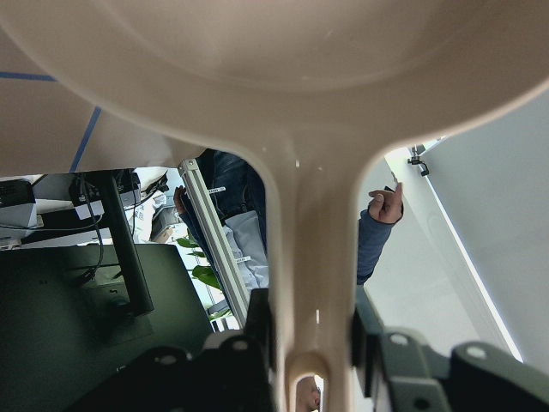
how much farther the point at [530, 312] is than the point at [268, 189] (inches)	57.8
est. distance the point at [349, 19] to the point at [98, 142] (inches)	22.6
real distance the point at [163, 184] to the point at [268, 189] (inches)	38.1
sensor-to-point at [114, 355] distance (inches)	29.3
estimated depth of the point at [351, 361] (inches)	5.3
closest to lens, the point at [98, 142] or the point at [163, 184]	point at [98, 142]
